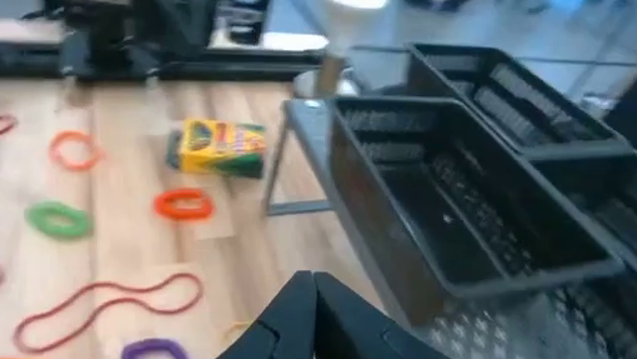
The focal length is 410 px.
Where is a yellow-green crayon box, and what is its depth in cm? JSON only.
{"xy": [224, 145], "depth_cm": 47.3}
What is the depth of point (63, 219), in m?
0.390
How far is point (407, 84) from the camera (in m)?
0.361
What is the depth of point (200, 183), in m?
0.461
